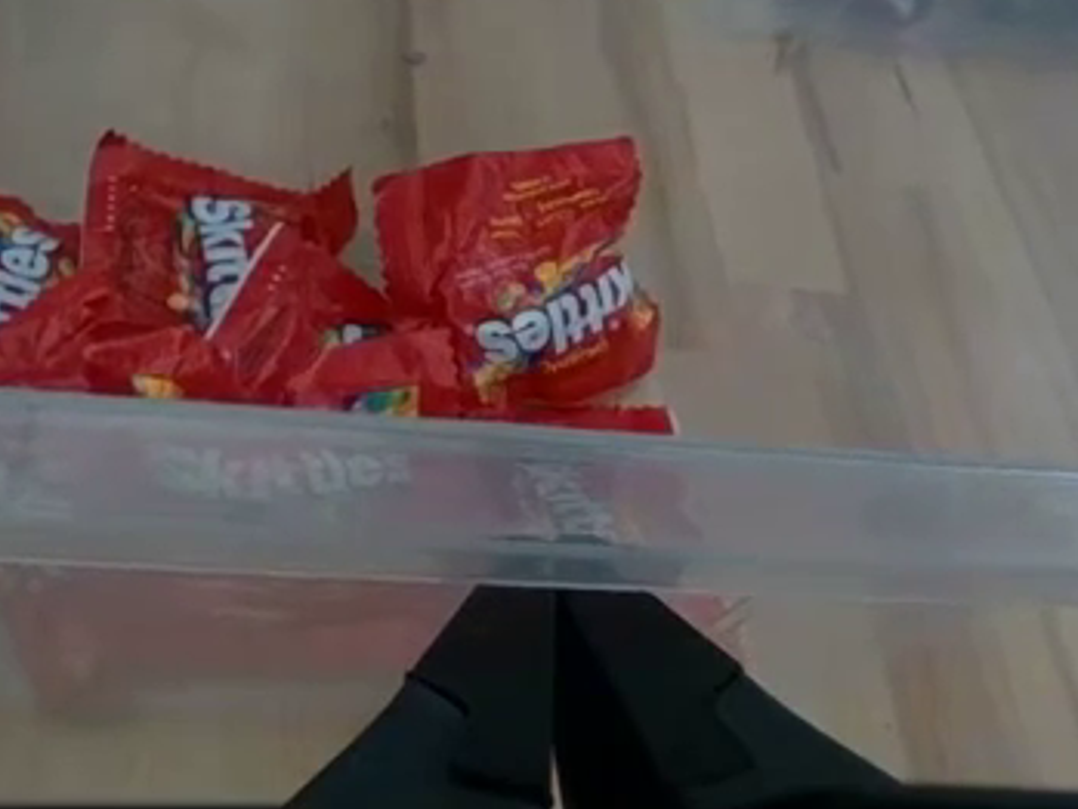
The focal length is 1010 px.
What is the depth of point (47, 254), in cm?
23.9
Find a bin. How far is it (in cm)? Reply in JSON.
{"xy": [1017, 257], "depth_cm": 32.8}
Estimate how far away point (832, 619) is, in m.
0.247
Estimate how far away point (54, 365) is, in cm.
21.7
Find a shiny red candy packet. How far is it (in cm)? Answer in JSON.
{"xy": [501, 223], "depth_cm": 24.0}
